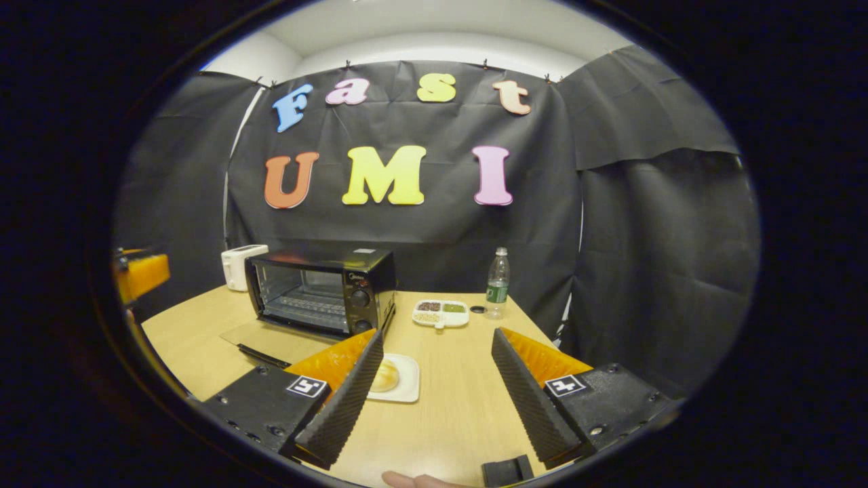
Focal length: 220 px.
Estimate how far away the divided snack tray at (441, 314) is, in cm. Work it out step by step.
Physical span ≈ 15.8 cm
Opposite edges: (412, 314), (468, 314)
Span in pixels = 468 - 412 = 56 px
Distance = focal length · physical span / span in pixels = 220 · 15.8 / 56 = 62.1 cm
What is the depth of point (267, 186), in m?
0.810
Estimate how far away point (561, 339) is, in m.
0.897
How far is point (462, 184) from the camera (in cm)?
87.2
